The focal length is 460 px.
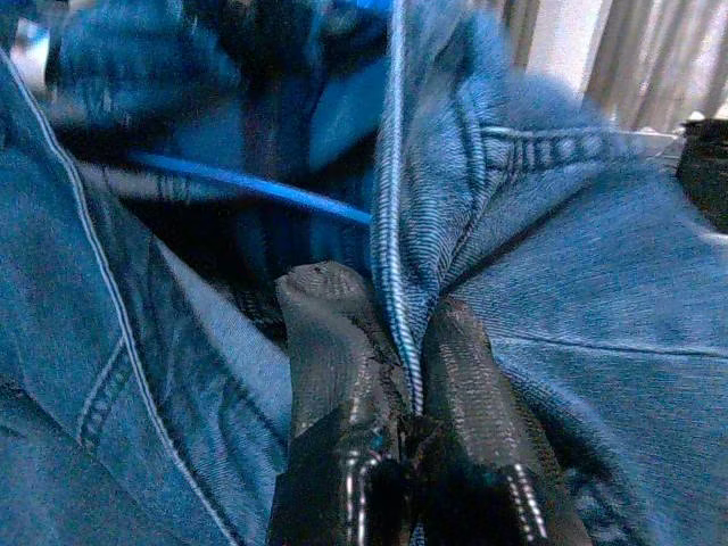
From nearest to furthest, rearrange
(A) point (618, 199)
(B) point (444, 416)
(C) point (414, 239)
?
1. (B) point (444, 416)
2. (C) point (414, 239)
3. (A) point (618, 199)

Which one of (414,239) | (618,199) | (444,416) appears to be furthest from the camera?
(618,199)

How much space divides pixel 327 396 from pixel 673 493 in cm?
7.6

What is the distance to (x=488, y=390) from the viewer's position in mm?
64

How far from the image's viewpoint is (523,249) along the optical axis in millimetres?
117

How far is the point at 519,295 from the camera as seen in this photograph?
0.110m

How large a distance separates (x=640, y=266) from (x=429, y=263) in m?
0.069

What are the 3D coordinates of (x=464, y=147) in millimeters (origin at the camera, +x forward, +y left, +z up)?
(108, -24, 28)

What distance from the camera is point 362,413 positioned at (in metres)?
0.061

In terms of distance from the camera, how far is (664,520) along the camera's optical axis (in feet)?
0.294

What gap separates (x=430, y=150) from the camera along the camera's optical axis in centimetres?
10.4

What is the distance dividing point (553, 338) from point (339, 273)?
5.5 centimetres

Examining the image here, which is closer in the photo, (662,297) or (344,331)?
(344,331)

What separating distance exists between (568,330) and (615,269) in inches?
0.97

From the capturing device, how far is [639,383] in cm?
10.5

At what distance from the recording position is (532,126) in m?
0.114

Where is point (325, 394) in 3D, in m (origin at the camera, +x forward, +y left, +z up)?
(0.064, 0.005, -0.018)

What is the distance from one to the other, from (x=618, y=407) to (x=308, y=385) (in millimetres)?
71

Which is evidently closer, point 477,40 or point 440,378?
point 440,378

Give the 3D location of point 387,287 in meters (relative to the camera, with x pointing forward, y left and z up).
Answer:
(0.083, -0.004, -0.004)

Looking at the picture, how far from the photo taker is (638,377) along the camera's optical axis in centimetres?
10.6

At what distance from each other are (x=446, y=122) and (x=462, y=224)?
25mm

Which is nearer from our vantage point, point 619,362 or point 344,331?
point 344,331
